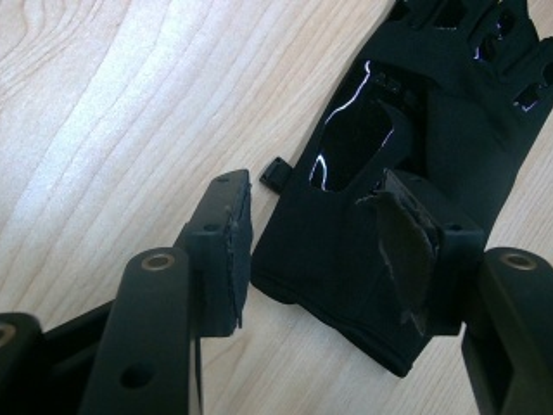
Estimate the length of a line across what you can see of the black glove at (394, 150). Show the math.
Physical size ≈ 8.9 cm
Opposite edges: (326, 112), (498, 208)
Apparent size = √((498 - 326)² + (208 - 112)²) = 197 px
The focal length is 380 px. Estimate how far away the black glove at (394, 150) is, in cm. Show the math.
Depth = focal length × physical size / apparent size = 380 × 8.9 / 197 = 17.2 cm
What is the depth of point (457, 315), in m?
0.082
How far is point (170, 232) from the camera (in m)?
0.156
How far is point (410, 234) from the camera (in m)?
0.089
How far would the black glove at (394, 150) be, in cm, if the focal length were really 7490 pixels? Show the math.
Depth = focal length × physical size / apparent size = 7490 × 8.9 / 197 = 338.4 cm
